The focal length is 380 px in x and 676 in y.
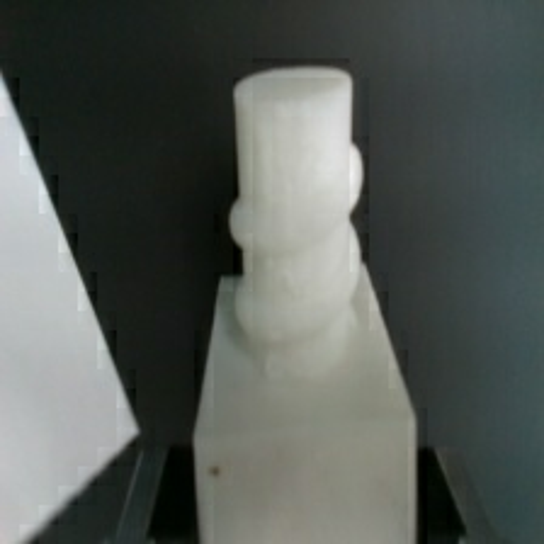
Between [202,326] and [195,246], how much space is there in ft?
0.043

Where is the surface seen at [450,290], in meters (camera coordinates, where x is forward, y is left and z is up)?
(0.112, -0.051, -0.004)

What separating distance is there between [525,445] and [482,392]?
0.018 m

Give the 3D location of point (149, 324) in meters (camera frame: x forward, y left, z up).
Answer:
(0.108, 0.036, -0.009)

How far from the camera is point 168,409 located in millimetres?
111

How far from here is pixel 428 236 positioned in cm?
11.0

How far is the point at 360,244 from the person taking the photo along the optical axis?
10.9 centimetres

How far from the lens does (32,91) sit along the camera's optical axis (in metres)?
0.101

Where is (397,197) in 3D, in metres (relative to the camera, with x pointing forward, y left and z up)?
(0.109, -0.034, 0.011)

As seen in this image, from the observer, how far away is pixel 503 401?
0.383 ft

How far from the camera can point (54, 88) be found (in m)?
0.101

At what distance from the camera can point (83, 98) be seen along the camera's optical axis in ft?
0.333

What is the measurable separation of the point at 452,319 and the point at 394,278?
0.019 metres

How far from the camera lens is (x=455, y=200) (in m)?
0.110

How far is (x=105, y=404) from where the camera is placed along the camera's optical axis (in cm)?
10.9

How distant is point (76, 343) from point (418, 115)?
102 millimetres

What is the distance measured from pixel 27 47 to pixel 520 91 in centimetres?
13.3

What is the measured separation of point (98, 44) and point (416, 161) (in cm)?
8.8
